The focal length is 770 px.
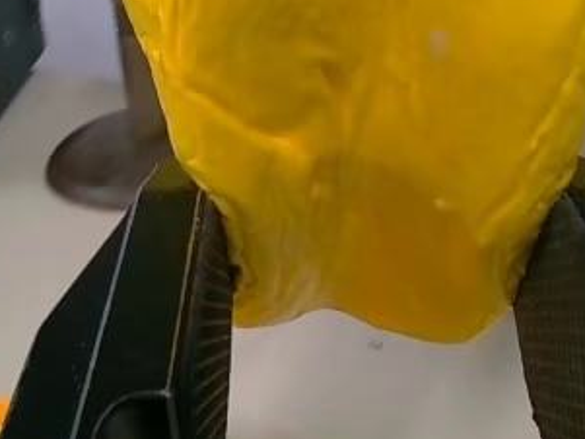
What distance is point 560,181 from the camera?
0.243ft

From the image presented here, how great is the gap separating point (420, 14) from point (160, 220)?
0.03 m

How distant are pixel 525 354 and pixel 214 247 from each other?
0.04 m

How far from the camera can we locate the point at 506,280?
0.08 meters

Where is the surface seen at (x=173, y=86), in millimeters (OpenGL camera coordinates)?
(-11, 12, -69)

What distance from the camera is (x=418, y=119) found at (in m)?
0.07

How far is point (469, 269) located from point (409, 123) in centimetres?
1.9

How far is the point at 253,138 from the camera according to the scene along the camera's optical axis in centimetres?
7.1

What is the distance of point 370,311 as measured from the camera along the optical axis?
0.301 ft

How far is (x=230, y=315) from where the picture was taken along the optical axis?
83 millimetres

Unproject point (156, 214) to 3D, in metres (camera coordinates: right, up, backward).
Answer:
(-0.013, 0.001, -0.073)

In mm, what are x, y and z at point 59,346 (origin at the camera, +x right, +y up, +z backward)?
(-20, -11, -65)

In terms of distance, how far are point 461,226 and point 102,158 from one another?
477 mm

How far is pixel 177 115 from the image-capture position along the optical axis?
0.07 metres

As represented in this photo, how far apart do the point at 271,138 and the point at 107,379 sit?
26 mm

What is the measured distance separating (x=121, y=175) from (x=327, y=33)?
0.46m

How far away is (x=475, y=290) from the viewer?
0.274 feet

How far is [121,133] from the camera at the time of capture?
55.6cm
